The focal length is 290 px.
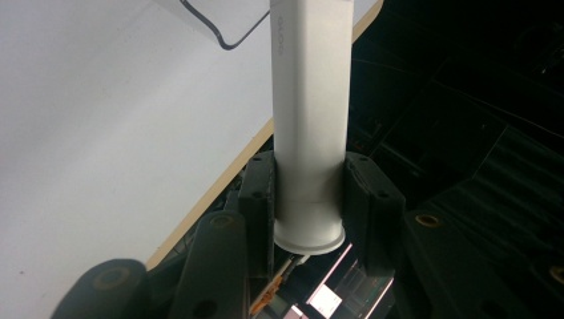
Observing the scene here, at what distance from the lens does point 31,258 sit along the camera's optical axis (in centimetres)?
23.2

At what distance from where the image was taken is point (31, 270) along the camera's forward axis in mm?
240

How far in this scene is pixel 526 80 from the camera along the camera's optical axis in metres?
1.257

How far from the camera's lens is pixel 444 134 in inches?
57.47

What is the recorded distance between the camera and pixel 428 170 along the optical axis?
1614 millimetres

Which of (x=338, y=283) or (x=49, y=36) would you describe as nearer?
(x=49, y=36)

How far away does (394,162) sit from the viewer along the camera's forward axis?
1.681m

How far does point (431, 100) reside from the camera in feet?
4.731

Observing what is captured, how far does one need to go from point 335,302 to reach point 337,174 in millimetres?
1505

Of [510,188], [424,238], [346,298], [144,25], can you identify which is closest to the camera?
[424,238]

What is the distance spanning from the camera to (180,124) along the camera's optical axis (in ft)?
0.909

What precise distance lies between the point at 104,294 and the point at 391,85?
5.223 feet

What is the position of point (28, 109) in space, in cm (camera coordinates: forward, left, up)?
(16.4, 14.5, 2.8)

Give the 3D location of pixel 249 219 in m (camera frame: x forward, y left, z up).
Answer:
(0.072, 0.008, -0.015)

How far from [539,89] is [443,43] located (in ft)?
1.467

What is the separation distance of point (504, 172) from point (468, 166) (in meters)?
0.324

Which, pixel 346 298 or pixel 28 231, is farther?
pixel 346 298

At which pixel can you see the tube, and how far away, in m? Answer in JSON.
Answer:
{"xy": [310, 100], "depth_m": 0.080}
